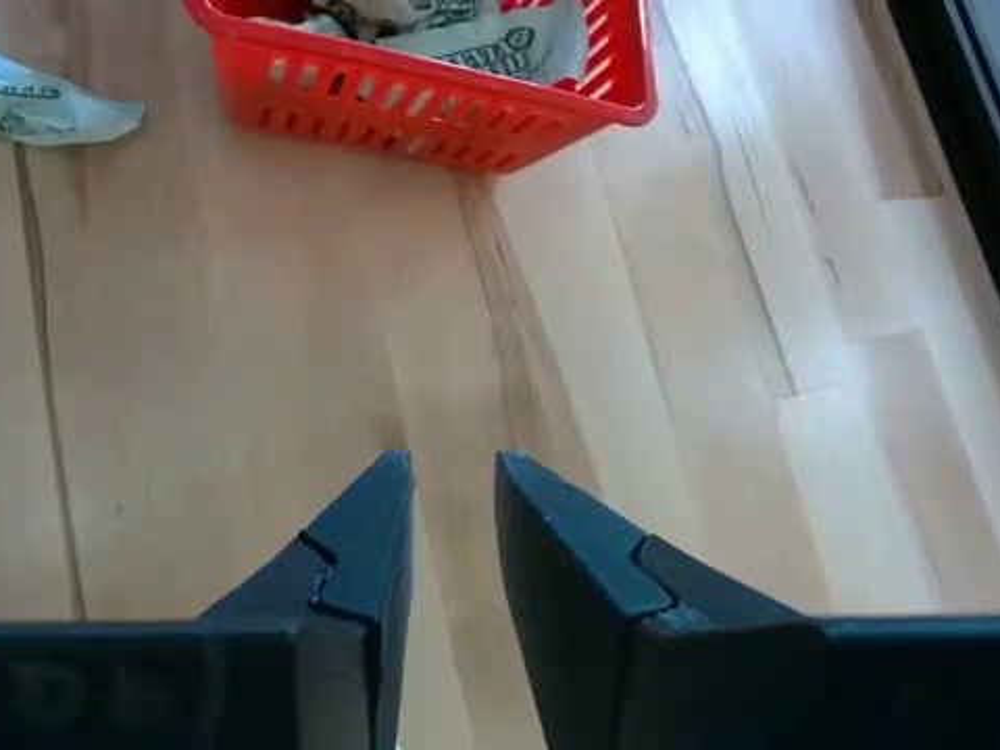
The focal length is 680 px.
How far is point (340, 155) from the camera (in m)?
0.201
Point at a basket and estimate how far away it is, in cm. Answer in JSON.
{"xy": [430, 94], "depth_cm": 16.2}
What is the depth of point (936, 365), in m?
0.260
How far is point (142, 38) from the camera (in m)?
0.190
